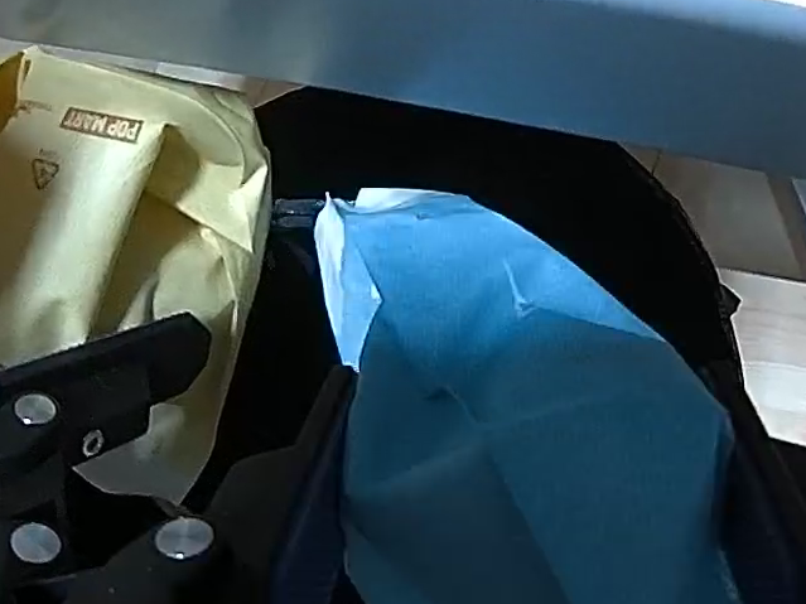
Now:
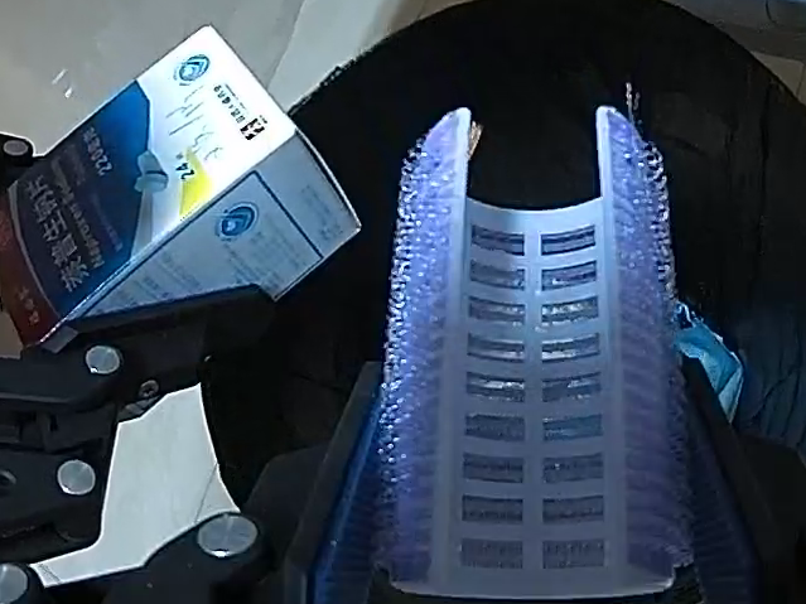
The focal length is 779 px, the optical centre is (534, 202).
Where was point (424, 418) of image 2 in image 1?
moved
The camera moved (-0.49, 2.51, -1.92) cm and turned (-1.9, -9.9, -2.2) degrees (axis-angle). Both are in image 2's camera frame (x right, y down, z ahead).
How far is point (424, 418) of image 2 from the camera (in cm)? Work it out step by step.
Same point in image 1: it moved, so can't triangulate
Depth by eye: about 9.7 cm
